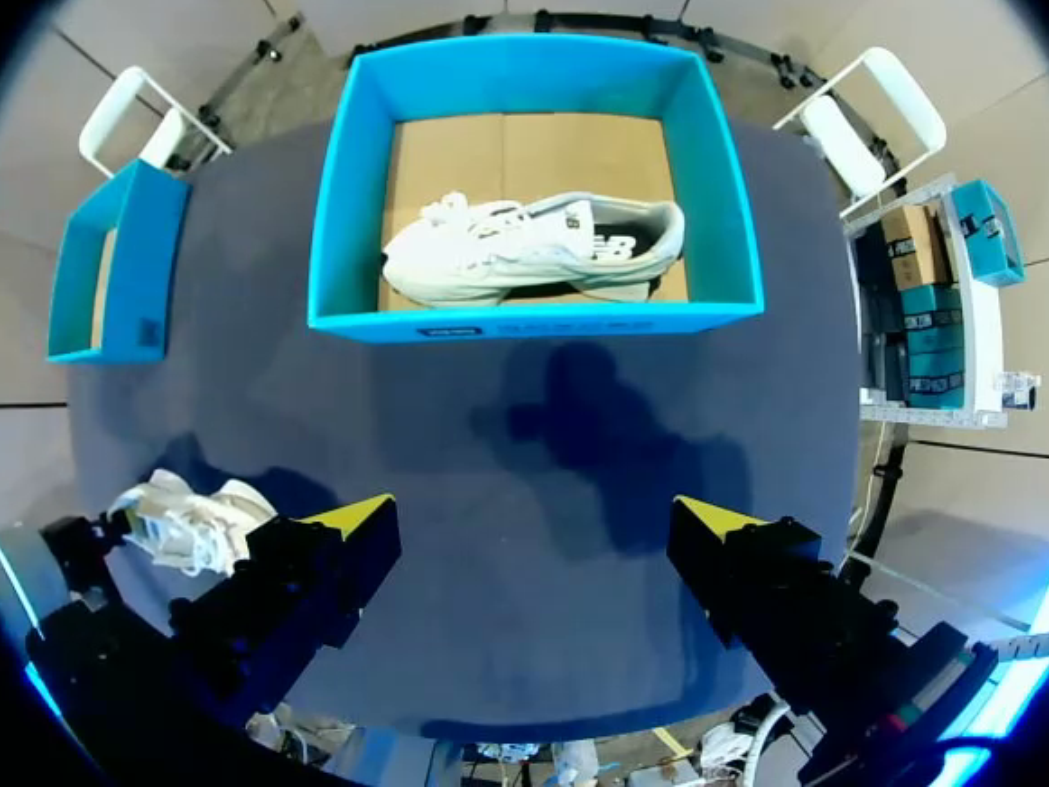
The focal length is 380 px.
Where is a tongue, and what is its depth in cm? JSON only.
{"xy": [569, 226], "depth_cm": 30.3}
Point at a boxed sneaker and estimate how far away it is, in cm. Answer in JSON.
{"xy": [497, 118], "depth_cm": 41.1}
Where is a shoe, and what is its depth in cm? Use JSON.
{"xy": [464, 255], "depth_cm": 31.9}
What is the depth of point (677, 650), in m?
0.396
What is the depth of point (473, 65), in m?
0.318
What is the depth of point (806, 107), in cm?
82.6
